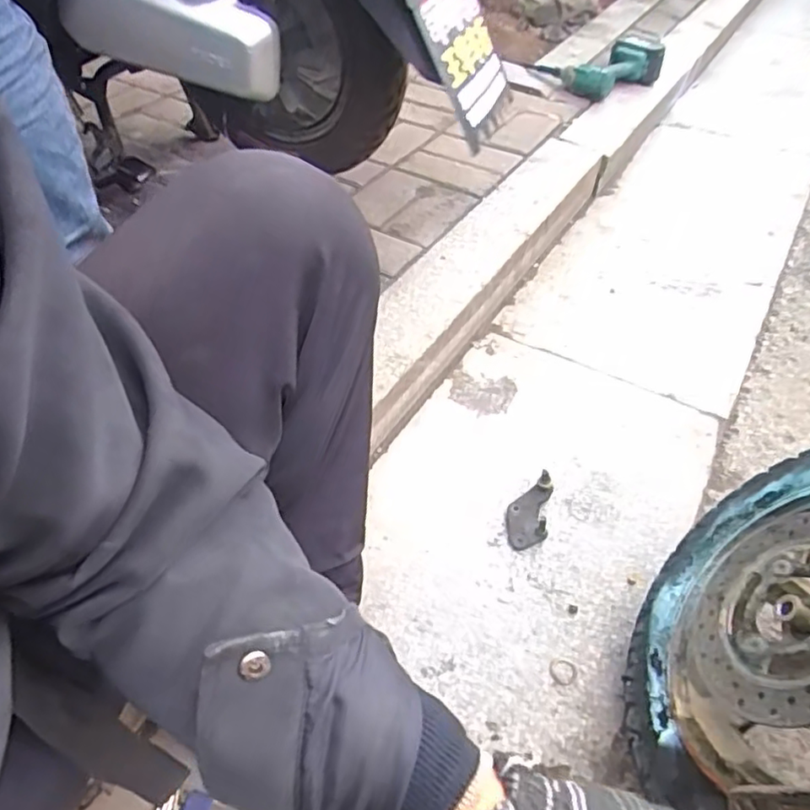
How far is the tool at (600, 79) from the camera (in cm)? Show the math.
Edges: (526, 67), (664, 47)
True span across the view ~ 34.2 cm
Apparent span = sqrt((664 - 526)**2 + (67 - 47)**2) = 139 px
Focal length ~ 620 px
Depth = focal length * true span / apparent span = 620 * 34.2 / 139 = 152.5 cm
